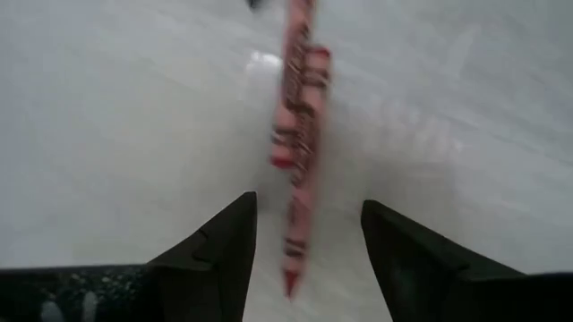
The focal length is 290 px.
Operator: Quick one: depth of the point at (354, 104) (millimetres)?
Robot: 93 millimetres
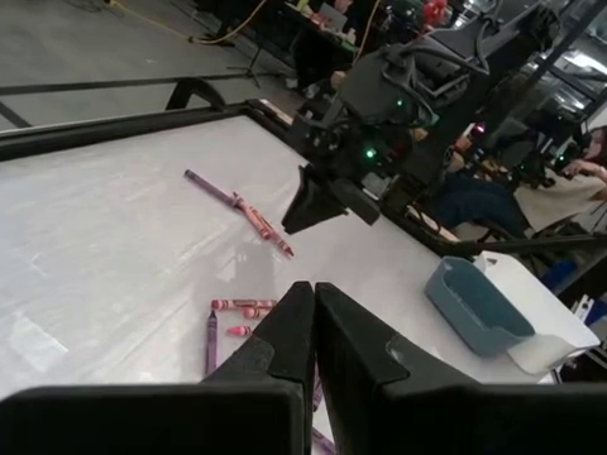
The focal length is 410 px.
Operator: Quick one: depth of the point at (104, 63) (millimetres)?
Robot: 2432 millimetres
